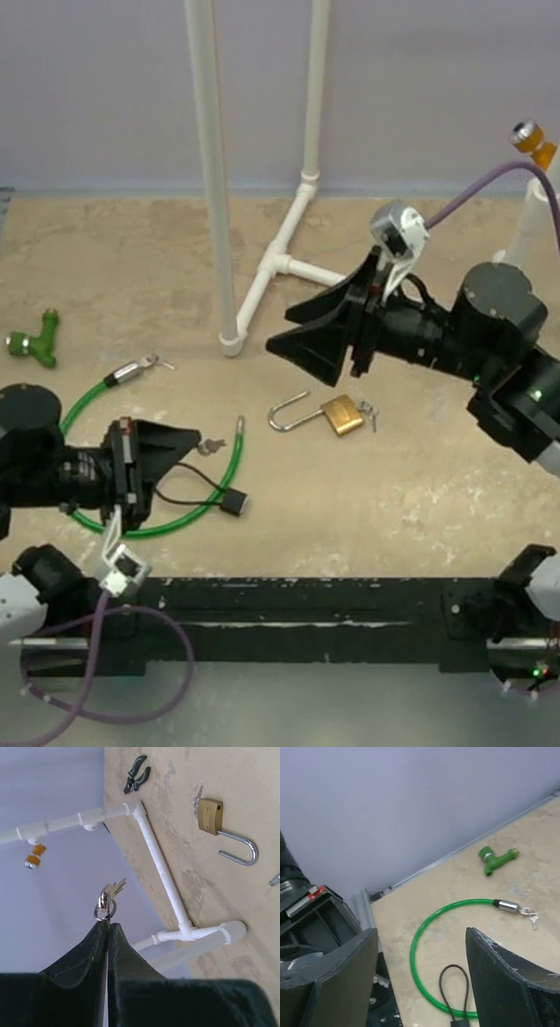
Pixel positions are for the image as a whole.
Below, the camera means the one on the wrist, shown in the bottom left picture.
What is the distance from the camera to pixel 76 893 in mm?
877

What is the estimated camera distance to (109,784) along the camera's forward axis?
2.790ft

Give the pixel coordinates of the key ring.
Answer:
[104, 908]

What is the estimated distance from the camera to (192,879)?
58.1 centimetres

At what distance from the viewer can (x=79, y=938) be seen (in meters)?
0.796

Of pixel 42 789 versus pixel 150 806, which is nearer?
pixel 150 806

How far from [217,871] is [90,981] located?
1.494 ft

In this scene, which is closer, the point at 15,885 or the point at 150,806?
the point at 150,806

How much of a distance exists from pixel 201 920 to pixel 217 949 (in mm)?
72

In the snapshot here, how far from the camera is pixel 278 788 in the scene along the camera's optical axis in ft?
1.093

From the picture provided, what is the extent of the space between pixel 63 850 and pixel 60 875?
11.4 cm

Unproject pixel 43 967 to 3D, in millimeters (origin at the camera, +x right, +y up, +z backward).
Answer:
(-289, -241, -730)

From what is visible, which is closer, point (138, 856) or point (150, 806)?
point (150, 806)

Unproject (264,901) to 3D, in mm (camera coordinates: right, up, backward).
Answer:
(198, -23, -413)

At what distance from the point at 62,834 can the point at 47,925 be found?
40.2 cm

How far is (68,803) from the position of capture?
911 millimetres

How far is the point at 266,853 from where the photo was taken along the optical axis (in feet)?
1.248

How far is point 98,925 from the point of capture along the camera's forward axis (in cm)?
13.4
